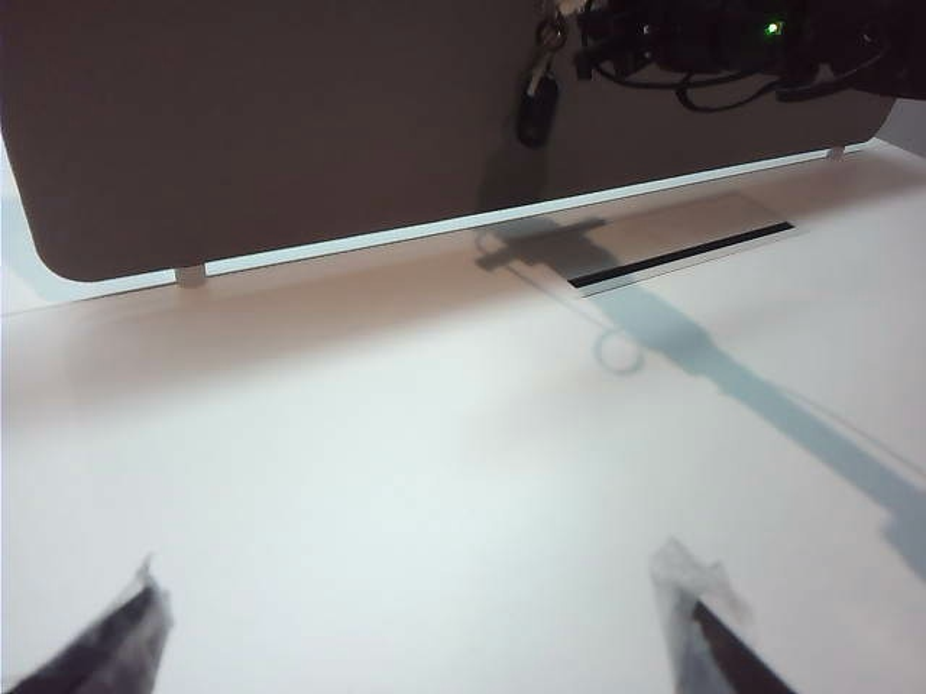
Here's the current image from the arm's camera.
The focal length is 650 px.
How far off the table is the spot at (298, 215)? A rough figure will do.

Its height is 2 in.

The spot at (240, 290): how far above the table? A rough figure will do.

It's 0 in up.

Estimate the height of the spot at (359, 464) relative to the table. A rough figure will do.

Its height is 0 in.

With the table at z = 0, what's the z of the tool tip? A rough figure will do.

The tips are 10 in up.

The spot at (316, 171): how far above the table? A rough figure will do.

Its height is 4 in.

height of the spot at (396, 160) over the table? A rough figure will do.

It's 4 in up.

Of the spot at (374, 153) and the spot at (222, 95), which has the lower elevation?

It's the spot at (374, 153).

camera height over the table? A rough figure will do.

It's 13 in up.

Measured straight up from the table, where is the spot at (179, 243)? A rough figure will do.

It's 2 in up.

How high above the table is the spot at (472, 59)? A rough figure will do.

Its height is 7 in.

